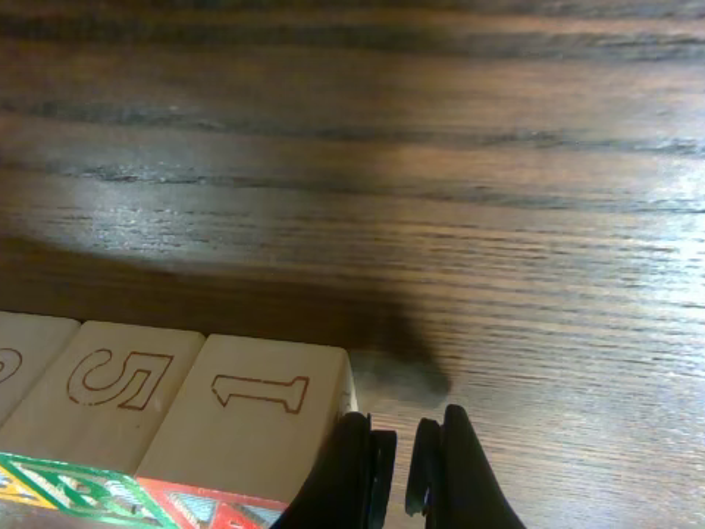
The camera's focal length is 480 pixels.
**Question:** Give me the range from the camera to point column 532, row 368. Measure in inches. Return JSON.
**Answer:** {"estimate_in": 3.4}

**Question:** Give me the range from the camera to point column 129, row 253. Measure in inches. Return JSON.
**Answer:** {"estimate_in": 3.5}

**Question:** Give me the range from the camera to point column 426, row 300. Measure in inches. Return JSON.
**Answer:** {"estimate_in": 3.1}

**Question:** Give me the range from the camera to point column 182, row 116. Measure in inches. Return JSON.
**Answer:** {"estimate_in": 2.6}

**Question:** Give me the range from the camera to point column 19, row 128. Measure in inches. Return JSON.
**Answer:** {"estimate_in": 2.9}

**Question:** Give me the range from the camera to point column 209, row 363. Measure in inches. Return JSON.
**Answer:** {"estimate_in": 3.7}

